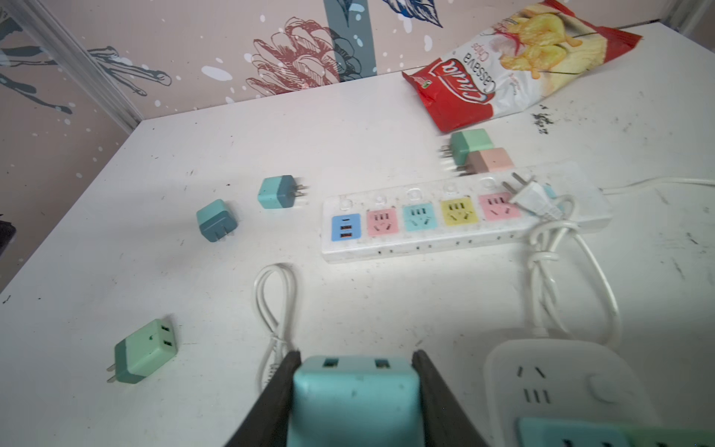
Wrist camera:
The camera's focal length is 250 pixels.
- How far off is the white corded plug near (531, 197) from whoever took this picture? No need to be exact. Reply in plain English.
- Looking through the camera, the white corded plug near (531, 197) is about 9 in away.
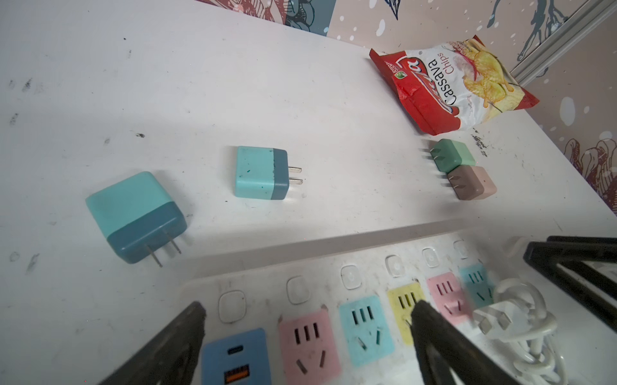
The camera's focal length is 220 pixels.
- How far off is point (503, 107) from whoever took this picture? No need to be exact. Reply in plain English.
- Looking through the camera, point (503, 107) is about 15 in away.
